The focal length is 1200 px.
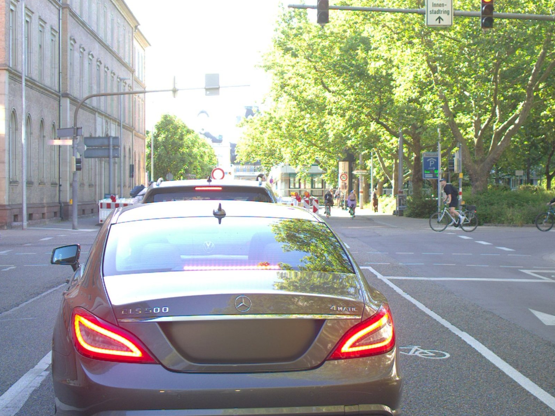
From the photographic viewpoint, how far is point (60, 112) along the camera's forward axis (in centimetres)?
5380

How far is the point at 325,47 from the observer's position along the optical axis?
72.1 meters

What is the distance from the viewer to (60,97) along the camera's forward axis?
176ft

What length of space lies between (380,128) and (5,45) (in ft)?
101

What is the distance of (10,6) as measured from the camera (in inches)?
1736

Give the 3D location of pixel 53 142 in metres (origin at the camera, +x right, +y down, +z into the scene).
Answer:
(-9.86, -2.85, 52.72)

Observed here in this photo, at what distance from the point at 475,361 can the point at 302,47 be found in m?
60.1

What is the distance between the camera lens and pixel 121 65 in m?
73.3

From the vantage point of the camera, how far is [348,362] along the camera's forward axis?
5848 millimetres

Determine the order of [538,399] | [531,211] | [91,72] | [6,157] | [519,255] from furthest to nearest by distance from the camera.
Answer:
[91,72], [531,211], [6,157], [519,255], [538,399]

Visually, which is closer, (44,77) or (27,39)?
(27,39)

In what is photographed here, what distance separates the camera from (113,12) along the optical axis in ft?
230

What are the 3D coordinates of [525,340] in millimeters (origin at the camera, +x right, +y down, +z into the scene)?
(2532, 1344, 12292)

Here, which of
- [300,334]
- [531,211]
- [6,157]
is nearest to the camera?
[300,334]

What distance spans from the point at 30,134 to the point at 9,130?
9.04ft

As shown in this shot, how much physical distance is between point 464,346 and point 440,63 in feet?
132

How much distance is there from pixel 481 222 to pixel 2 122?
17906 millimetres

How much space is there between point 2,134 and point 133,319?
131 ft

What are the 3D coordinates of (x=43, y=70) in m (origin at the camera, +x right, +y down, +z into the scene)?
(-9.72, -5.69, 49.82)

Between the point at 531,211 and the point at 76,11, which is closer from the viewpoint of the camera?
the point at 531,211

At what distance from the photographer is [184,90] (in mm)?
47914

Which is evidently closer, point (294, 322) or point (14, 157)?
point (294, 322)

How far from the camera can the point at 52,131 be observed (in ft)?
173
